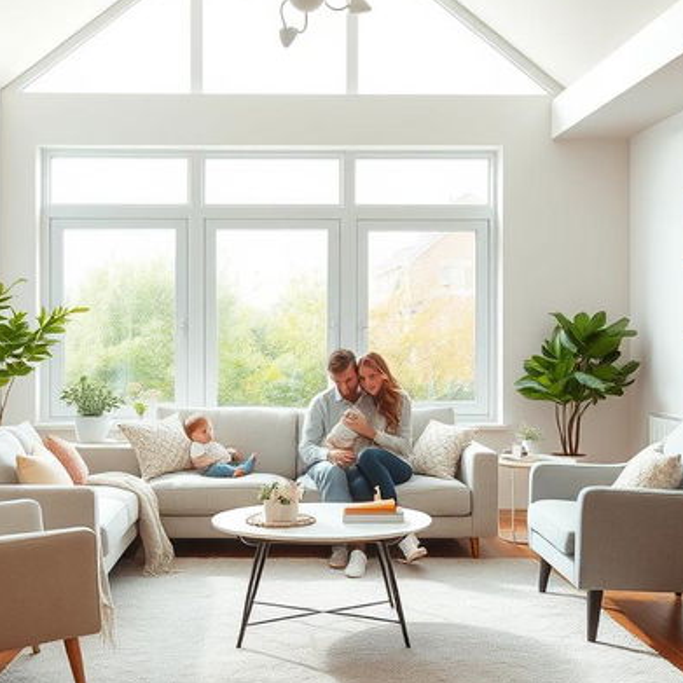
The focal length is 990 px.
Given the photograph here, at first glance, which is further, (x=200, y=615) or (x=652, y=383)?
(x=652, y=383)

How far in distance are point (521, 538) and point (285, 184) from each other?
2841mm

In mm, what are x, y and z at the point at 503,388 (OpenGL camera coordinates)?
(1092, -319, -6712)

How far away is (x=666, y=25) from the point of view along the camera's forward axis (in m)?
5.01

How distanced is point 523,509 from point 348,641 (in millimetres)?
3297

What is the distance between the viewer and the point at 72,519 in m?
3.92

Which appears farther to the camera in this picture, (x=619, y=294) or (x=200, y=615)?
(x=619, y=294)

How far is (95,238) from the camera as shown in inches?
264

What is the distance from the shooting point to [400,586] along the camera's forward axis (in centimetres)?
467

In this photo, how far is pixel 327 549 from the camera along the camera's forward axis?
18.0 feet

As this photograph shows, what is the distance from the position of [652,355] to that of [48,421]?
4.01m

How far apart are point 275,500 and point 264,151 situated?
139 inches

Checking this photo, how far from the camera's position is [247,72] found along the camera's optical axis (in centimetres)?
661

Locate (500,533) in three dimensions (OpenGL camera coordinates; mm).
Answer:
(971, -1179, -6083)

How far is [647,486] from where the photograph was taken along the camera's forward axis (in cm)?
398

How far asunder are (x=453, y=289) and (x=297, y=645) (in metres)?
3.67

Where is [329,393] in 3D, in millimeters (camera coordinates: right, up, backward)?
(-73, -303, -5692)

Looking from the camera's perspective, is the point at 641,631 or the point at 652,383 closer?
the point at 641,631

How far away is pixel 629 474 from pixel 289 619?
5.01 feet

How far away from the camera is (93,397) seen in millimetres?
6087

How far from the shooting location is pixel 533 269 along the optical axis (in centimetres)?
676
